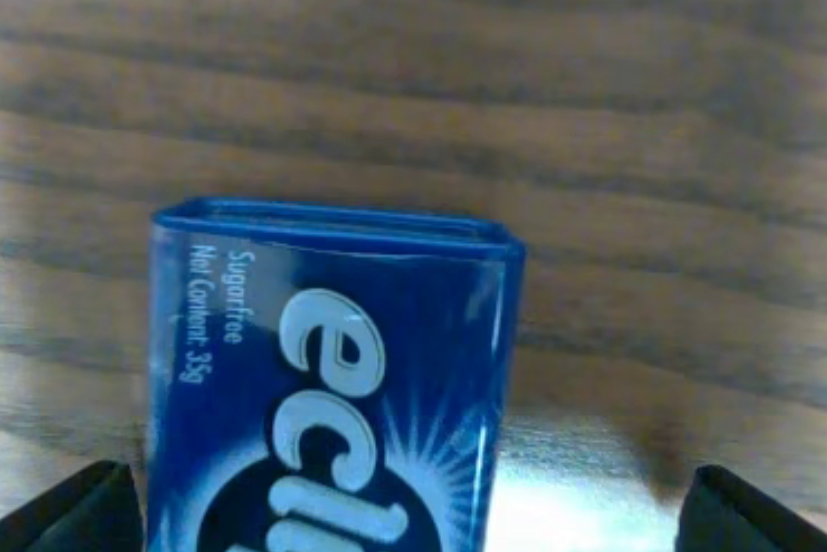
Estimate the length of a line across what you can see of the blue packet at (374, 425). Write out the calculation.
True span ≈ 3.6 cm
Endpoints: (153, 422), (497, 428)
Apparent span = √((497 - 153)² + (428 - 422)²) = 344 px
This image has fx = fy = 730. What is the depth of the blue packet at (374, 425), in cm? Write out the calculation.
Distance = focal length · true span / apparent span = 730 · 3.6 / 344 = 7.6 cm
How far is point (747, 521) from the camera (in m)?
0.077
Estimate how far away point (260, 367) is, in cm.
7.3
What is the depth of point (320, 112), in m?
0.091
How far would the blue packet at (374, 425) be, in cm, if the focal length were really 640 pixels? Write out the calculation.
Distance = focal length · true span / apparent span = 640 · 3.6 / 344 = 6.7 cm
